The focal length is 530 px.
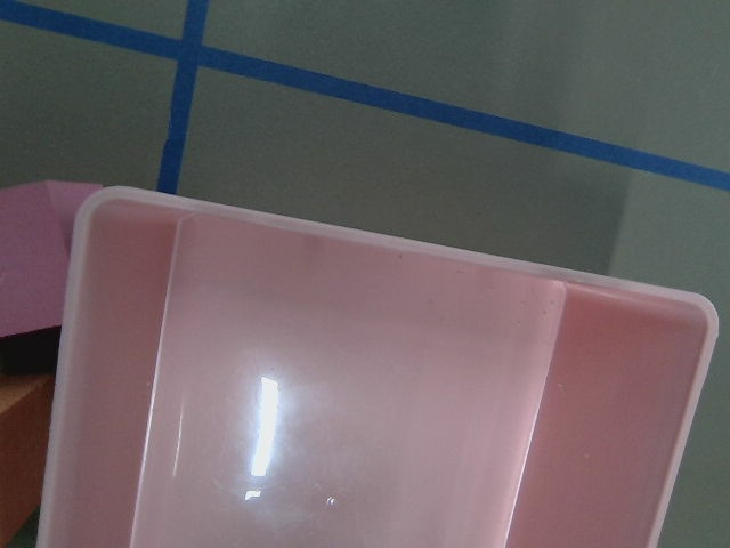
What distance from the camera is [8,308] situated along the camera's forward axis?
8.49 inches

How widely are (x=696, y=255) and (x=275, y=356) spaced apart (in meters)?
0.25

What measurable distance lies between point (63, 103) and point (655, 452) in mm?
322

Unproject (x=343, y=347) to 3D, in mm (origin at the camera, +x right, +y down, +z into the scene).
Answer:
(-12, 42, 290)

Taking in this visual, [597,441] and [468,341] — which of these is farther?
[468,341]

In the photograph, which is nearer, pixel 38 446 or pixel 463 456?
pixel 38 446

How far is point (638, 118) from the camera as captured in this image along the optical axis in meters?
0.30

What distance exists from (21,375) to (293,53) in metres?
0.22

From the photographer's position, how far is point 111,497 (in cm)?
24.7

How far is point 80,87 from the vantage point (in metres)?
0.26

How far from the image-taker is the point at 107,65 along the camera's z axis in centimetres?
26.2

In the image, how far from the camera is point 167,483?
0.947 ft

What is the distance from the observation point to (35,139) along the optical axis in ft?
0.86

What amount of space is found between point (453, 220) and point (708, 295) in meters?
0.17

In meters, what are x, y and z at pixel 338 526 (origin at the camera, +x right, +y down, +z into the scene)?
(-0.016, 0.147, 0.303)

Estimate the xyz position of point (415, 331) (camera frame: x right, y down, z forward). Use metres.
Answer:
(0.028, 0.033, 0.293)

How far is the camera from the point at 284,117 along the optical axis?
0.903 feet

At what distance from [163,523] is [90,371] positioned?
0.452 feet

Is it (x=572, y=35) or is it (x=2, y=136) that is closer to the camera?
(x=2, y=136)

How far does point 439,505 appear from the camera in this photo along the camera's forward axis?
309mm

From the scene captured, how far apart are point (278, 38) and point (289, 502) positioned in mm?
252
